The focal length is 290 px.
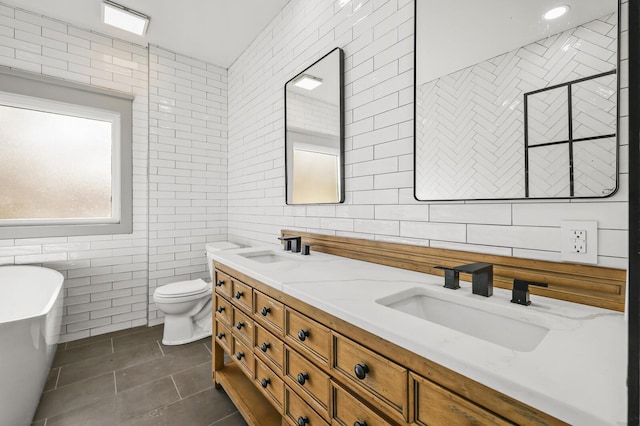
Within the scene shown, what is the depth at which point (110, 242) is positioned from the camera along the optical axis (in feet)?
9.80

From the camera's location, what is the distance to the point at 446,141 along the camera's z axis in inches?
53.2

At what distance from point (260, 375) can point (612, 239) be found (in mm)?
1544

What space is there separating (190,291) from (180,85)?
2.28 metres

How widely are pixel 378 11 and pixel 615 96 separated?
4.06ft

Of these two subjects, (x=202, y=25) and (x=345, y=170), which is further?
(x=202, y=25)

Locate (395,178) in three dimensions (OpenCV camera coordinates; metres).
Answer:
(0.41, -0.19, 1.59)

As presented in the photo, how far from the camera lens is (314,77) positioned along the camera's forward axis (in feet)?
7.01

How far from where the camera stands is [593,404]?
0.48 meters

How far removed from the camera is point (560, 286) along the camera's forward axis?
1021 mm

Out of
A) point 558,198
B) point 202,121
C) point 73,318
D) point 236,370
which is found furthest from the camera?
point 202,121

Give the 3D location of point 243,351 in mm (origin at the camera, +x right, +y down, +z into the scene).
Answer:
(-432, 782, 1657)

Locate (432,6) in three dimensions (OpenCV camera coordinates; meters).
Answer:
(0.54, -0.99, 1.40)

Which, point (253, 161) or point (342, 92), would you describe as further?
point (253, 161)

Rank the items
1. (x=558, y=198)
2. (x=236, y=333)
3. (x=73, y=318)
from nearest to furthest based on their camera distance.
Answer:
1. (x=558, y=198)
2. (x=236, y=333)
3. (x=73, y=318)

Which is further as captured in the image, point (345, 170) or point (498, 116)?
point (345, 170)

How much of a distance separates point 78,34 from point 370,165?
3187mm

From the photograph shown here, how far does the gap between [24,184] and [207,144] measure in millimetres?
1679

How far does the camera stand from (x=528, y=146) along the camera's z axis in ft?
3.60

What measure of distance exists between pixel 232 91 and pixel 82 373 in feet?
10.0

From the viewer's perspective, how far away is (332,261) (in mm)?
1724

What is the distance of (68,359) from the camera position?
2453mm

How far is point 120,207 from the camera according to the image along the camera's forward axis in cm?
304
